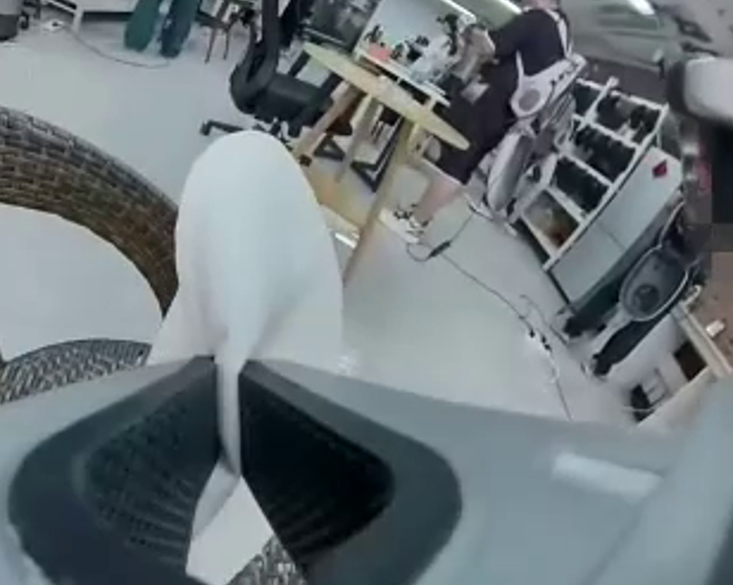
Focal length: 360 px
What's the depth to point column 455, row 258 in centimeters? Round it.
Answer: That's 246 cm.
Point column 429, row 346 and point column 493, row 338: which is further from the camera?
Answer: The farther one is point column 493, row 338.
How far is point column 436, row 279 from where the picture was taken in centimeters? Round it.
Answer: It's about 207 cm away.
How much is the distance from point column 436, row 279 to point column 427, row 265 in centimeters? Round it.
Answer: About 11 cm, straight-line.
Estimate, in the real 3D scene, the distance from point column 455, row 258 to point column 493, row 338. Measure in centimeters. Round it.
Answer: Best guess: 64 cm.
Let me know the depth of point column 217, row 105. Measure in centimeters. Round it.
Answer: 194 cm or so.
